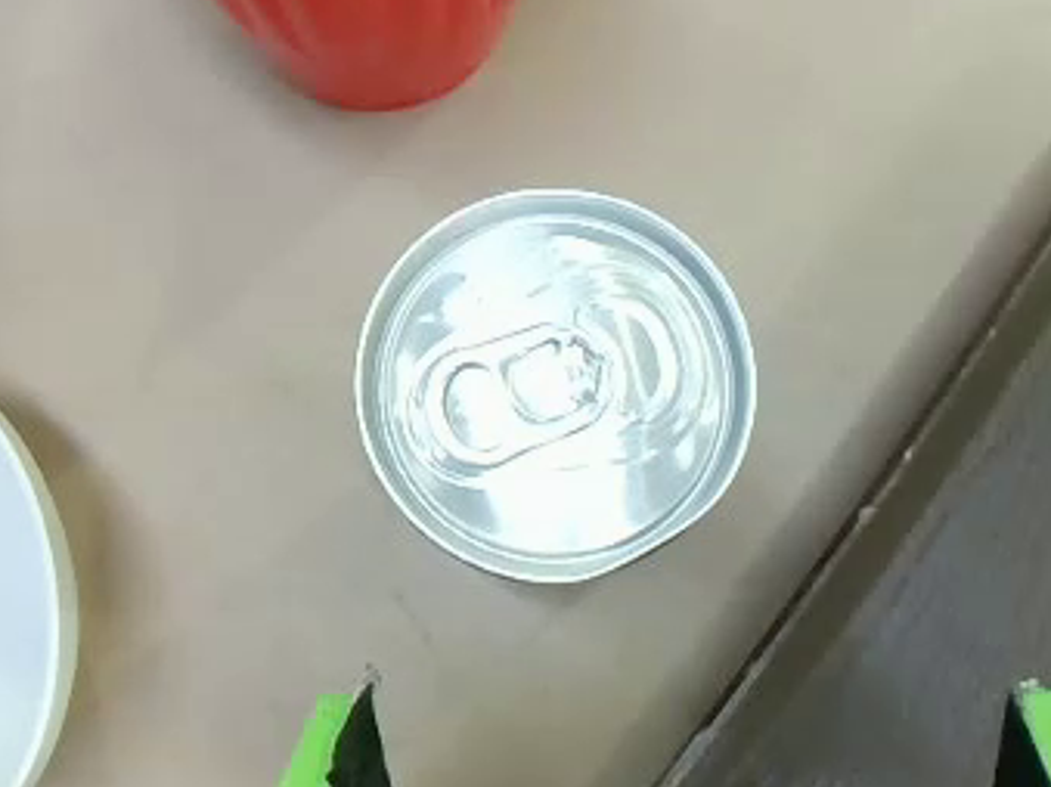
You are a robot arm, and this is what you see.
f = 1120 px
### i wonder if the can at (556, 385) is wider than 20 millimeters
yep

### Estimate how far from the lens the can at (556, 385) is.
about 137 millimeters

